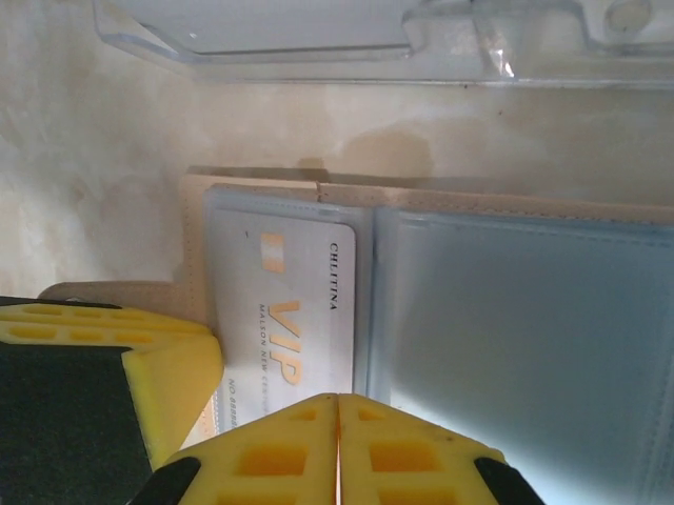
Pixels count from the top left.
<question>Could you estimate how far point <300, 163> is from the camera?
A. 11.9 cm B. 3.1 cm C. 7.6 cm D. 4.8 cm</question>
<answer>A</answer>
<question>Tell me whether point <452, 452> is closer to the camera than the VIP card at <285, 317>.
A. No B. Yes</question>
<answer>B</answer>
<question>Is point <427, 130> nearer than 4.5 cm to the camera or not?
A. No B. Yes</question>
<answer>A</answer>
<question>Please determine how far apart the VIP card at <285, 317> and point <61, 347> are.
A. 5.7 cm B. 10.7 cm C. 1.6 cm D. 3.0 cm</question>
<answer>A</answer>
